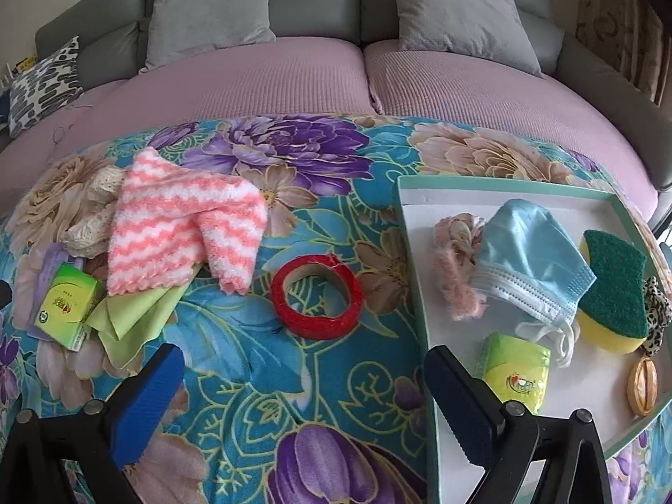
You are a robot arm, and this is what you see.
**Tell me if the tape roll would slide into a 80 mm opening without touching the sides. True or false?**
True.

**What's the spatial distance between the pink cloth at 177,217 and the blue mask at 529,263 in millimeters?**
roughly 232 mm

**camera to the pink cloth at 177,217 distance pls
Measure in millimeters.**
Approximately 196 mm.

